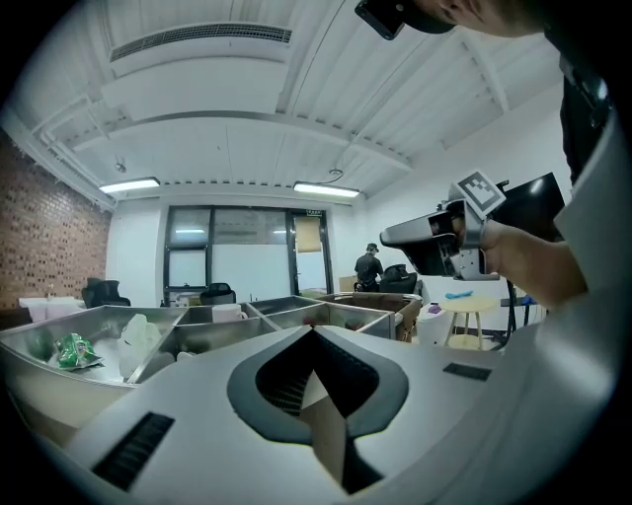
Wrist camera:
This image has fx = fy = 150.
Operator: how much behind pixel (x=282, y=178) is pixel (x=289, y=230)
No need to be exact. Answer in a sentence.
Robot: The camera's distance to pixel (x=289, y=230) is greater than its distance to pixel (x=282, y=178) by 61 centimeters.
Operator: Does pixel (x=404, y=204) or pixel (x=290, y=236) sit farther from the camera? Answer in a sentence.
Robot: When pixel (x=404, y=204) and pixel (x=290, y=236) are compared by camera distance, the farther is pixel (x=290, y=236).
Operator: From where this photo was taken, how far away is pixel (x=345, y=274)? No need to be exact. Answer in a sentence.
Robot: The distance from the camera to pixel (x=345, y=274) is 337 centimeters.
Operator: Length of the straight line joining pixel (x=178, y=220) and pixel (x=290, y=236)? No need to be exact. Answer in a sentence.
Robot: The real-world distance between pixel (x=178, y=220) and pixel (x=290, y=236) is approximately 247 centimeters.
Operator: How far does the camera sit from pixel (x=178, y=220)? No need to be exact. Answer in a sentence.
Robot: The camera's distance to pixel (x=178, y=220) comes out to 240 centimeters.
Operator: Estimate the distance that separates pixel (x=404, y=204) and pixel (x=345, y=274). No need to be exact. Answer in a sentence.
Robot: Pixel (x=404, y=204) and pixel (x=345, y=274) sit about 197 centimeters from each other.
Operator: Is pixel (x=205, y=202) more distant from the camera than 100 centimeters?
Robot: Yep
